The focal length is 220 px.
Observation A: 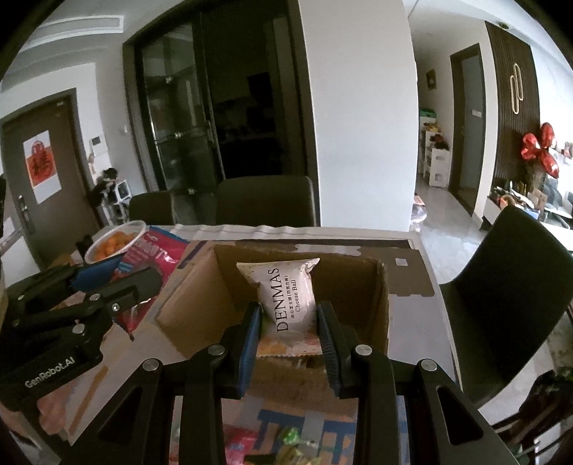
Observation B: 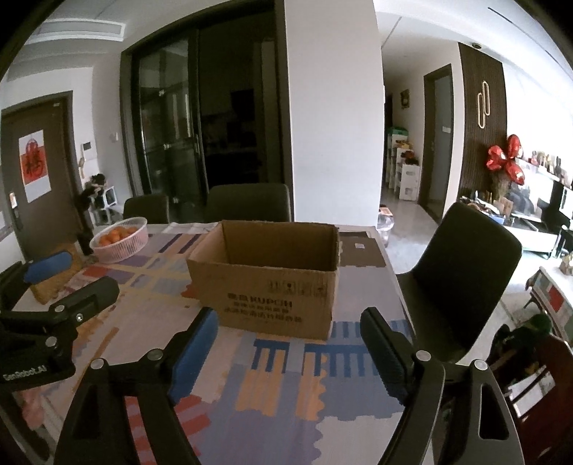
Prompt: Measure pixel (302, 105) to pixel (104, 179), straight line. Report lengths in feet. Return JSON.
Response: {"result_ft": 6.8}

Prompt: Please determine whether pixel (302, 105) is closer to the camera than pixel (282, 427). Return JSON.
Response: {"result": false}

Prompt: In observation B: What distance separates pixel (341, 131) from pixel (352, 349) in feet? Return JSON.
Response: {"result_ft": 4.3}

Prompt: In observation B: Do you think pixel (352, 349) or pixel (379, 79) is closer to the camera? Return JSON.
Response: {"result": "pixel (352, 349)"}

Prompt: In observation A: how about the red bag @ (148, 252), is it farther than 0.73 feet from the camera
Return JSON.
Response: {"result": false}

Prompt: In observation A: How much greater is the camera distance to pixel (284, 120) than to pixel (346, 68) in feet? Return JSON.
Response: {"result_ft": 1.6}

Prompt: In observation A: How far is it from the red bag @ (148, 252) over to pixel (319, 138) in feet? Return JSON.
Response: {"result_ft": 4.1}

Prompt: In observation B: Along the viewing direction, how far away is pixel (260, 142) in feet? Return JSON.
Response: {"result_ft": 5.4}

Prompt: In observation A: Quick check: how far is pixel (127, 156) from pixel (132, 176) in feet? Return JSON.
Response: {"result_ft": 0.7}

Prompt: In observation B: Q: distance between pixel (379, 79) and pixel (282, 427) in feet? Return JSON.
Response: {"result_ft": 5.4}

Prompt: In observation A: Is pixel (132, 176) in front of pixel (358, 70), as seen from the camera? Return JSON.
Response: {"result": false}

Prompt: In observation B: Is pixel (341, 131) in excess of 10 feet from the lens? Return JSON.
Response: {"result": false}

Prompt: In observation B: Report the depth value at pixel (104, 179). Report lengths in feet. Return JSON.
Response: {"result_ft": 5.6}

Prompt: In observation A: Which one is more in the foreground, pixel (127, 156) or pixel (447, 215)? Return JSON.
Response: {"result": "pixel (127, 156)"}

